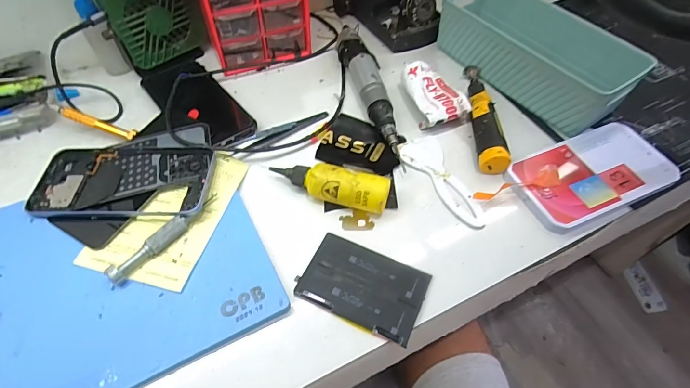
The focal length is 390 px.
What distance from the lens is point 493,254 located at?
14.31 inches

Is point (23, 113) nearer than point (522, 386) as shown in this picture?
Yes

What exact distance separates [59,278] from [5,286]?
0.04m

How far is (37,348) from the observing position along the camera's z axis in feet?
0.97

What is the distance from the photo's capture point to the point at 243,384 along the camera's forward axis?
293 mm

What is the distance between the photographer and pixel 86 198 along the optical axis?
0.38 m

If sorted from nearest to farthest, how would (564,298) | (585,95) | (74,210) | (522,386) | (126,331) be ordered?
(126,331), (74,210), (585,95), (522,386), (564,298)

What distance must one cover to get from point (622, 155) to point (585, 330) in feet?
2.87

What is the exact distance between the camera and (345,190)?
368 mm

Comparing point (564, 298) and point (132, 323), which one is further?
point (564, 298)

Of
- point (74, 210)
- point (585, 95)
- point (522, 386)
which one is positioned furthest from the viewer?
point (522, 386)

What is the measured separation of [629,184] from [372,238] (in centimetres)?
27.2

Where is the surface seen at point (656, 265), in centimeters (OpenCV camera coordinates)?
(97.2, 22.4, 120.4)

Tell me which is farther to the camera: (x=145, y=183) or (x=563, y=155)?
(x=563, y=155)

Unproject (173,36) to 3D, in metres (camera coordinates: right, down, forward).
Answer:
(-0.218, -0.200, 0.491)

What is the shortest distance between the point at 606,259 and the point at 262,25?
1.21 metres

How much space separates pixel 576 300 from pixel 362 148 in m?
1.03

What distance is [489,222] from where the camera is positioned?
37.9 centimetres

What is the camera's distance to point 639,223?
20.80 inches

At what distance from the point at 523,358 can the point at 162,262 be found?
1034 mm

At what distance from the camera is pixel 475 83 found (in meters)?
0.48

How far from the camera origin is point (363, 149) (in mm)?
438

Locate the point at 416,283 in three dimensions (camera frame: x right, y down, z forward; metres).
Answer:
(0.062, 0.079, 0.340)
